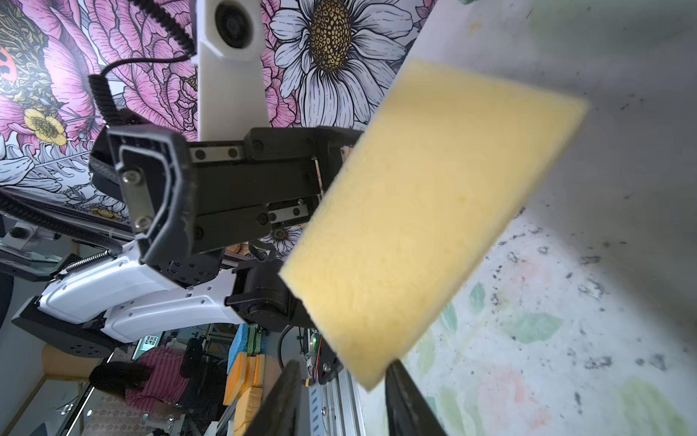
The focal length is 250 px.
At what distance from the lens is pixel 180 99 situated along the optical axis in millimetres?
492

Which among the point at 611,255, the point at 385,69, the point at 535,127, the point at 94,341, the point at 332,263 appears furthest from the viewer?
the point at 385,69

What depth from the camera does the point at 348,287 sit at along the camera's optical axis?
99 mm

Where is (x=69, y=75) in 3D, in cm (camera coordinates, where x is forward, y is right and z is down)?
(44.2, -49.5, -23.7)

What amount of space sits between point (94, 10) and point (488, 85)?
615 mm

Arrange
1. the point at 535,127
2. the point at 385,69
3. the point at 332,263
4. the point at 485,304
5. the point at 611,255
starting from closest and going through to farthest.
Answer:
the point at 535,127
the point at 332,263
the point at 611,255
the point at 485,304
the point at 385,69

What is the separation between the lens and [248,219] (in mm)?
161

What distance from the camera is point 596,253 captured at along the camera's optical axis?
0.149m

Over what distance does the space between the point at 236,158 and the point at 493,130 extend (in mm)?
150

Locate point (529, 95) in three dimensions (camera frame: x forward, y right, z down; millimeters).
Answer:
(86, 60, -38)

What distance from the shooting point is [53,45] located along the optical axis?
41.9 centimetres

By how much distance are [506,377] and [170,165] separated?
0.220m

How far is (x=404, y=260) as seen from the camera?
3.61 inches

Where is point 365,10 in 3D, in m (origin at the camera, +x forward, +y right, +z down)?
(0.470, 0.030, -0.351)

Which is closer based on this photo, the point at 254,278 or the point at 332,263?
the point at 332,263

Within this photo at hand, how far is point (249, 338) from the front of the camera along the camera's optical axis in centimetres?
64.5

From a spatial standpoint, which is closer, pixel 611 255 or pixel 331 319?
pixel 331 319

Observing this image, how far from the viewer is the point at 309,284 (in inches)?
4.28

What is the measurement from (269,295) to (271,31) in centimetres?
43.4

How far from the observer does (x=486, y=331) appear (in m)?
0.186

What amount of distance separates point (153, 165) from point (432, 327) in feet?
0.772

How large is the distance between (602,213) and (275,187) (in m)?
0.207

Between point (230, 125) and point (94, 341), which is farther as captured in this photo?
point (94, 341)
